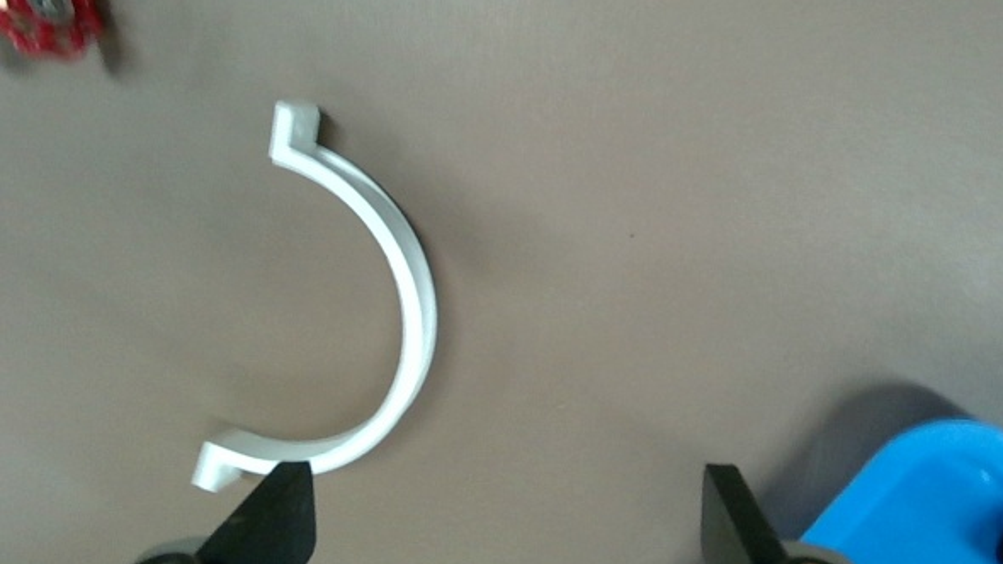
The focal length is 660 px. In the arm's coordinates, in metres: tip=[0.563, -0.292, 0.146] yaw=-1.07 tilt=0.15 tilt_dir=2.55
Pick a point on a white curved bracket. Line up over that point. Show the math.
White curved bracket: pixel (232, 454)
Going straight down, the gripper lands at: (569, 332)
Gap right in the image ≈ -0.167 m
Gap up in the image ≈ -0.061 m
Image right, in the arm's axes = (cos(yaw), sin(yaw)) = (cos(-1.07), sin(-1.07)) = (0.480, -0.877)
Image up, in the arm's axes = (-sin(yaw), cos(yaw)) = (0.877, 0.480)
Move = gap right · image right + gap up · image up = -0.167 · (0.480, -0.877) + (-0.061) · (0.877, 0.480) = (-0.134, 0.117) m
Goal = tip + move = (0.563, -0.292) + (-0.134, 0.117) = (0.429, -0.175) m
Length of the move = √((-0.134)² + 0.117²) = 0.178 m
Lined up before moving (within 0.02 m)? 0.178 ≥ 0.02, so no
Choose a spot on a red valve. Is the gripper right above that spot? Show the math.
Red valve: pixel (51, 17)
Going straight down, the gripper lands at: (569, 332)
Gap right in the image ≈ -0.226 m
Gap up in the image ≈ 0.147 m
Image right, in the arm's axes = (cos(yaw), sin(yaw)) = (cos(-1.07), sin(-1.07)) = (0.480, -0.877)
Image up, in the arm's axes = (-sin(yaw), cos(yaw)) = (0.877, 0.480)
Move = gap right · image right + gap up · image up = -0.226 · (0.480, -0.877) + 0.147 · (0.877, 0.480) = (0.020, 0.269) m
Goal = tip + move = (0.563, -0.292) + (0.020, 0.269) = (0.583, -0.023) m
Length of the move = √(0.020² + 0.269²) = 0.270 m
Lined up (within 0.02 m)? 0.270 ≥ 0.02, so no
